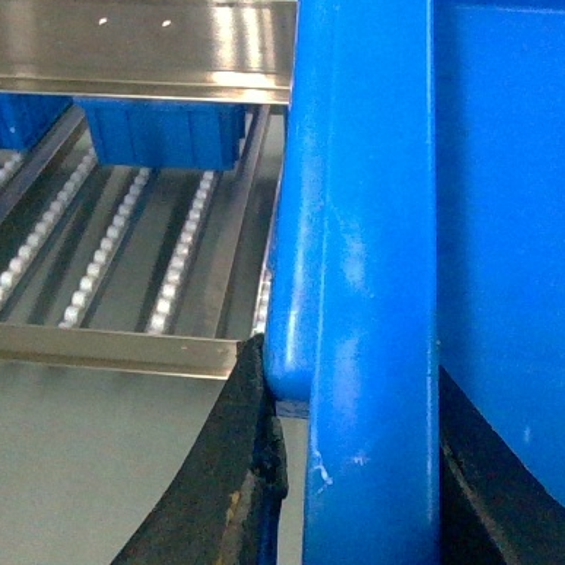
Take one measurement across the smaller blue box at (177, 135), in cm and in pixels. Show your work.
Real size: about 32.8 cm
Edges: (91, 131), (241, 138)
Size in pixels = sqrt((241 - 91)^2 + (138 - 131)^2) = 150 px
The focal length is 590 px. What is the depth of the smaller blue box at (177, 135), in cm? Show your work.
Distance = focal length * real size / size in pixels = 590 * 32.8 / 150 = 129.0 cm
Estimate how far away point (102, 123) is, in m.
1.28
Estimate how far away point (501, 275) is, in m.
0.23
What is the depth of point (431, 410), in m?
0.07
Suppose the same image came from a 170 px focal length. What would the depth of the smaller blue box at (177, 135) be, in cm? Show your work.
Distance = focal length * real size / size in pixels = 170 * 32.8 / 150 = 37.2 cm
